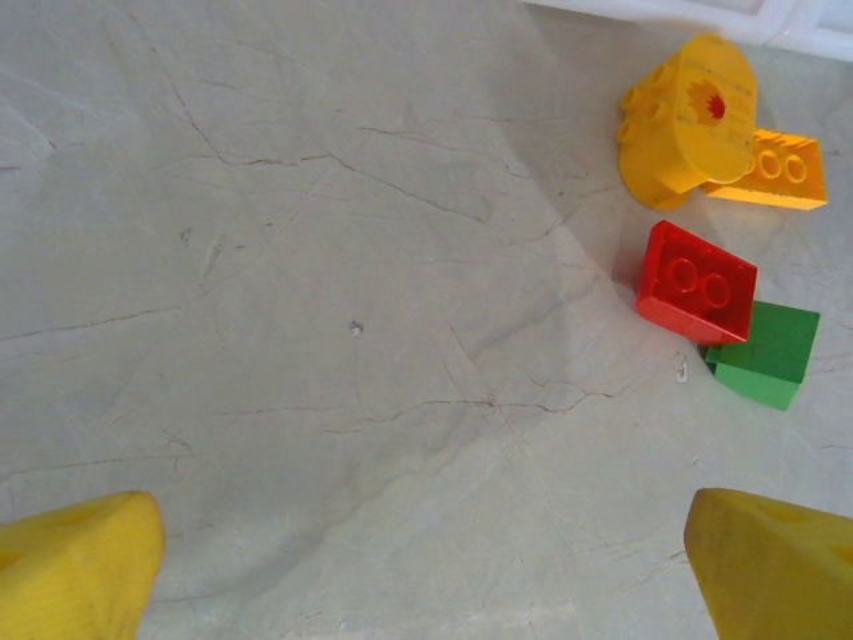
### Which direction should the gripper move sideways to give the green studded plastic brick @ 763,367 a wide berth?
Left.

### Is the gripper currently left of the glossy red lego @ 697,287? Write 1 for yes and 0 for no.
1

